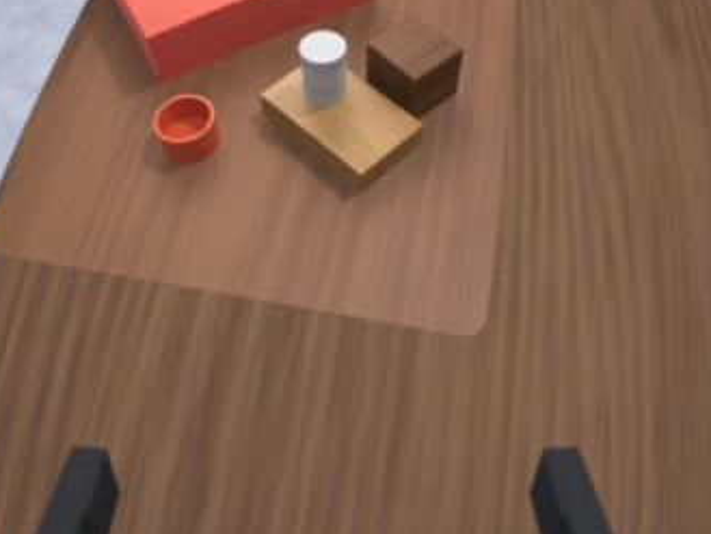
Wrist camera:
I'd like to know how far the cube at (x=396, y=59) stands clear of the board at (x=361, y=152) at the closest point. 0.6 centimeters
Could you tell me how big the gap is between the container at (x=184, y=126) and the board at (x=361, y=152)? 2.7 centimeters
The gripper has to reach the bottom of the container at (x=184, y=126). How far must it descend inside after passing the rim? 1.7 centimeters
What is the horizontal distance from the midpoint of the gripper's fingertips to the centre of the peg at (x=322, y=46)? 23.8 centimeters
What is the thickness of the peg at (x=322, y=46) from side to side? 2.4 centimeters
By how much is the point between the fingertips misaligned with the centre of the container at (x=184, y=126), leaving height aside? 23.5 centimeters
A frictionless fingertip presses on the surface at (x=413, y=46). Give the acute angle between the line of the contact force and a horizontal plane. 90°
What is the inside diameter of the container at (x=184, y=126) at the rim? 3.0 centimeters
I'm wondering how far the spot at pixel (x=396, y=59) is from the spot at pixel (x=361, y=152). 5.5 centimeters
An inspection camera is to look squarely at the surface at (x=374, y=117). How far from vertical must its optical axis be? 0°
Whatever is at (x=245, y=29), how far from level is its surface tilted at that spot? 90°
